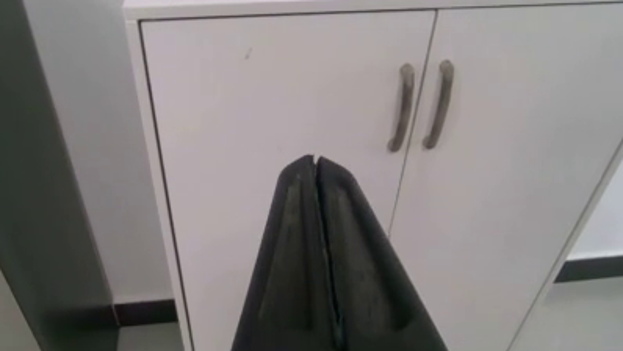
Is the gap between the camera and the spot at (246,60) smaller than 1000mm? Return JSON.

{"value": true}

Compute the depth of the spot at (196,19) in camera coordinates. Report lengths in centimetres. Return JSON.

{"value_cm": 38}

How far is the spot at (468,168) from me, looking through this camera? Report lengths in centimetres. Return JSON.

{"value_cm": 53}

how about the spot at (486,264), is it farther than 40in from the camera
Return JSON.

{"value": false}

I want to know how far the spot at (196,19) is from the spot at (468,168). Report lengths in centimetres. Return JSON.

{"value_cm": 31}

